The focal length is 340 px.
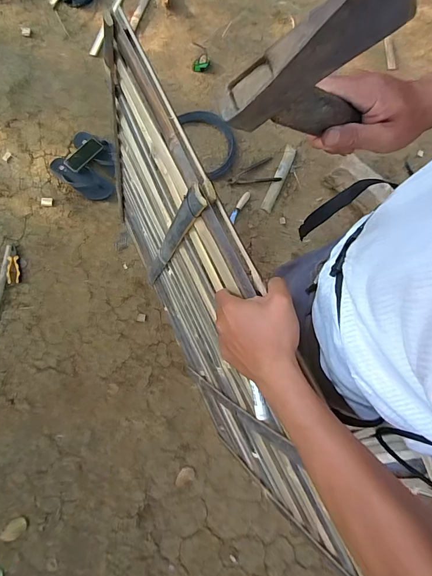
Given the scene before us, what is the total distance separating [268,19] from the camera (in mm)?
1493

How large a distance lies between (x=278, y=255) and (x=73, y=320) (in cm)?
84.5

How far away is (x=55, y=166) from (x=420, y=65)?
175.2 centimetres

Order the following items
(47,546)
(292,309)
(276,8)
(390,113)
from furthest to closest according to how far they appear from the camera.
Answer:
(276,8) → (47,546) → (292,309) → (390,113)

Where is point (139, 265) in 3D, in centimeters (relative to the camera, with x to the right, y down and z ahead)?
(-31.4, -9.8, 130.0)

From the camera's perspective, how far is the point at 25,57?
4.289 feet

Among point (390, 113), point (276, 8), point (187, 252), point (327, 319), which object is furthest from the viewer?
point (276, 8)

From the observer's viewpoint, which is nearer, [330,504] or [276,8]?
[330,504]

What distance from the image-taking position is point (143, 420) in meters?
1.257

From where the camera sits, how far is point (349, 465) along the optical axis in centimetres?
31.7

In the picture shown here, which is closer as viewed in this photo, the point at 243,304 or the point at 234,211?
the point at 243,304

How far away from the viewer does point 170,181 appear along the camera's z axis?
48.2 cm

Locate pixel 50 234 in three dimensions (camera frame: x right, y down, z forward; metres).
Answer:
(-0.672, -0.220, 1.247)

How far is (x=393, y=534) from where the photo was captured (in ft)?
0.957

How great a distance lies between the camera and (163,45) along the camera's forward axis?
55.94 inches

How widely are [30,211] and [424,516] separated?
4.560 feet

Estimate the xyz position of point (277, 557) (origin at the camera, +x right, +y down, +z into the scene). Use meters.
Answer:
(0.190, 0.921, 1.324)

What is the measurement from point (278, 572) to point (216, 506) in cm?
31.1

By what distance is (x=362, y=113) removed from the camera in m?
0.323

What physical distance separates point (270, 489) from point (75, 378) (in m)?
0.779

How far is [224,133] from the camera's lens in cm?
136.8

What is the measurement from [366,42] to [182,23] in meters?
1.698
